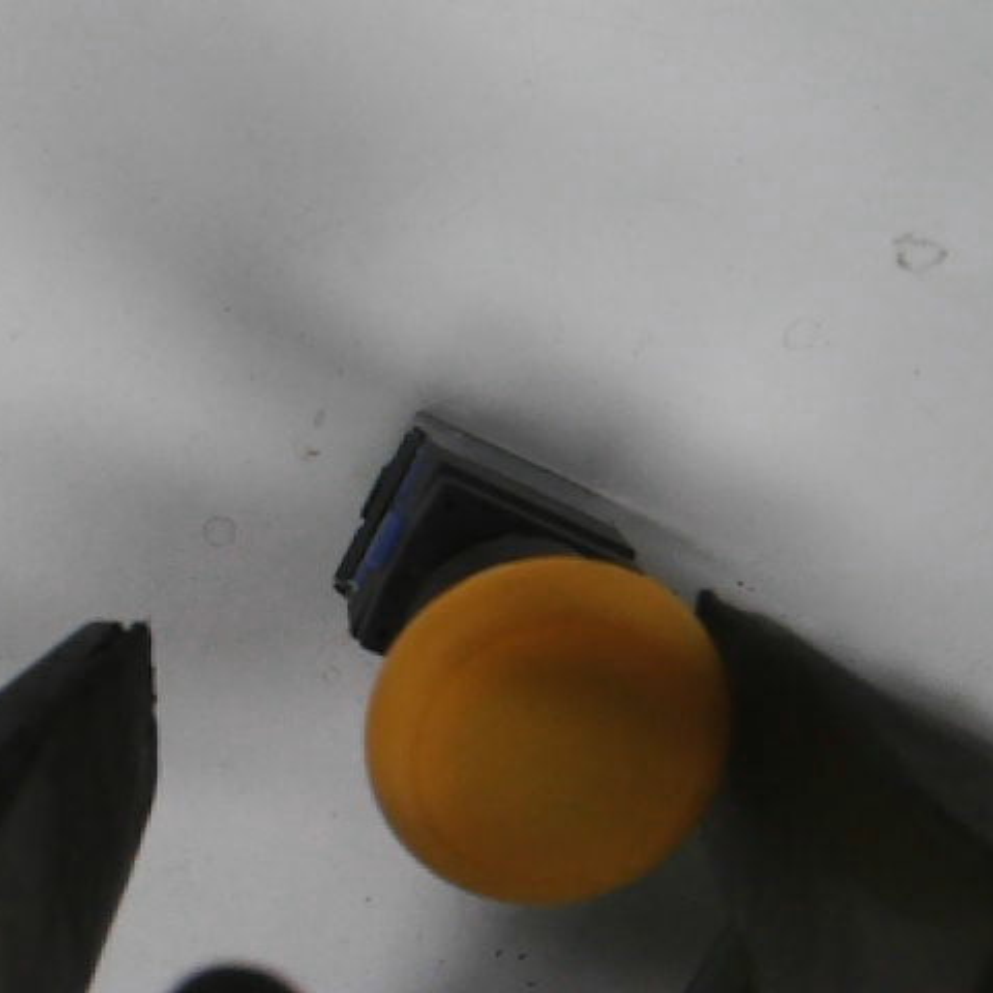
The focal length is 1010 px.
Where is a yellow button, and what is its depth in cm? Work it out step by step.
Position in the image: (547, 733)
Edges: (367, 730), (729, 730)
Apparent size = 729 − 367 = 362 px
Physical size ≈ 3.8 cm
Depth = focal length × physical size / apparent size = 1010 × 3.8 / 362 = 10.6 cm
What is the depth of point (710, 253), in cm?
17.2
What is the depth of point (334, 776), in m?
0.187
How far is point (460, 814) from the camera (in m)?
0.104
